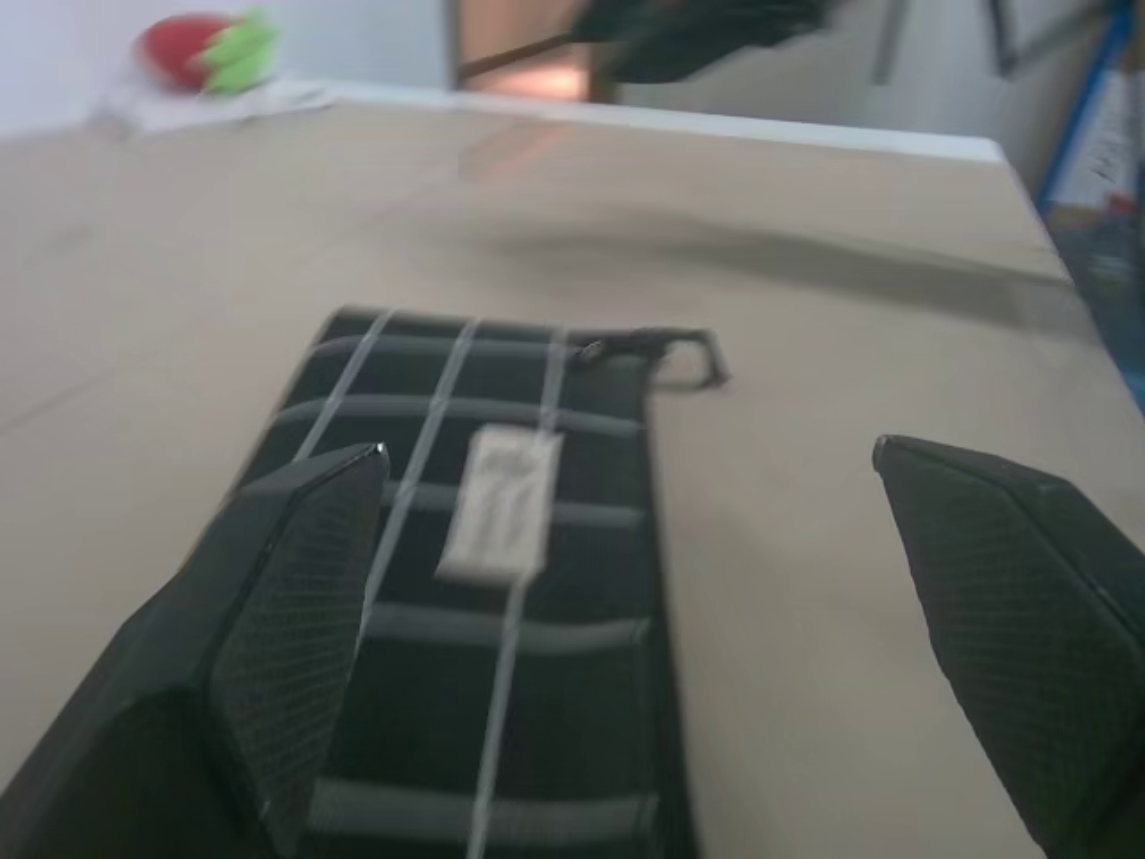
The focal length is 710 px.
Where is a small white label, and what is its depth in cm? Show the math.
Location: (498, 532)
Edges: (459, 498), (550, 511)
Apparent span = √((550 - 459)² + (511 - 498)²) = 92 px
Physical span ≈ 2.7 cm
Distance from the camera = focal length × physical span / apparent span = 710 × 2.7 / 92 = 20.8 cm
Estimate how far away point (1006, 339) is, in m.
0.306
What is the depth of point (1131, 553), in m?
0.064
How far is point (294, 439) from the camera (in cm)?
22.6
